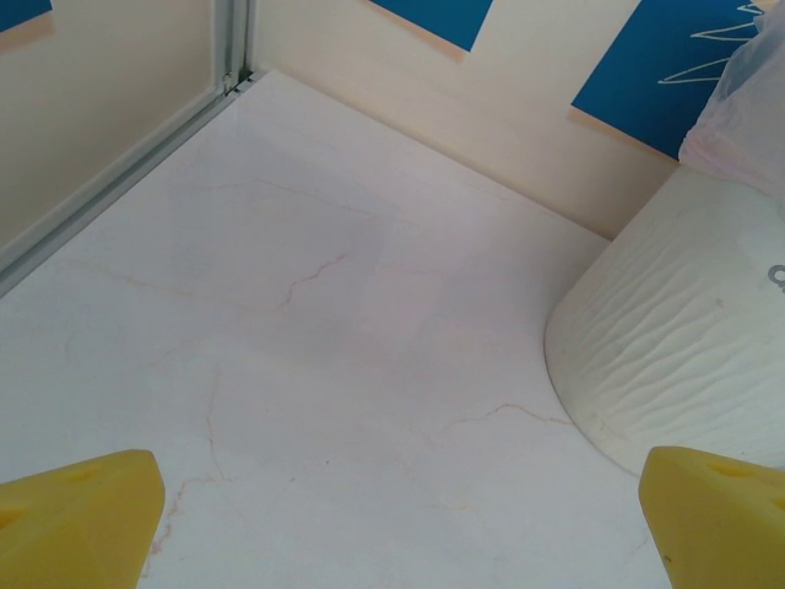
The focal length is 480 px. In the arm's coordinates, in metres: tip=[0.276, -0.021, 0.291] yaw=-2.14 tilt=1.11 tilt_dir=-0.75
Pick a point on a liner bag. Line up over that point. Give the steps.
Liner bag: pixel (748, 117)
Going straight down, the gripper lands: below the image
Offset right in the image ≈ 0.218 m
Offset up in the image ≈ 0.218 m
Image right, in the arm's axes = (cos(yaw), sin(yaw)) = (cos(-2.14), sin(-2.14)) = (-0.539, -0.842)
Image up, in the arm's axes = (-sin(yaw), cos(yaw)) = (0.842, -0.539)
Move = offset right · image right + offset up · image up = 0.218 · (-0.539, -0.842) + 0.218 · (0.842, -0.539) = (0.066, -0.301) m
New position = tip + move = (0.276, -0.021) + (0.066, -0.301) = (0.342, -0.322) m
Length of the move = √(0.066² + (-0.301)²) = 0.308 m
Lined up to begin with (within 0.02 m)? 0.308 ≥ 0.02, so no
